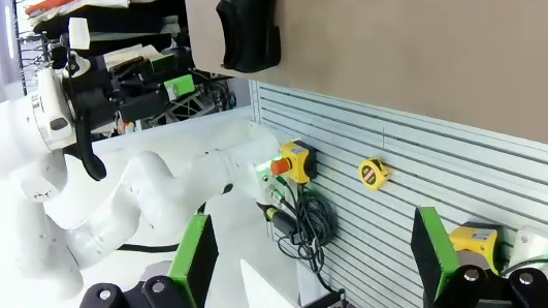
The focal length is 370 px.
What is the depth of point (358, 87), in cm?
52.1
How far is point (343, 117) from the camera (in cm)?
78.6
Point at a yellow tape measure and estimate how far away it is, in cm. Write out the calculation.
Position in the image: (373, 172)
Opposite edges: (361, 162), (383, 183)
Apparent size = √((383 − 361)² + (183 − 162)²) = 30 px
Physical size ≈ 6.0 cm
Depth = focal length × physical size ÷ apparent size = 370 × 6.0 ÷ 30 = 74.0 cm
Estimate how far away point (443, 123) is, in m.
0.58
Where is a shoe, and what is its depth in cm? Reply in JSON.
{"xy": [247, 6], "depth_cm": 58.9}
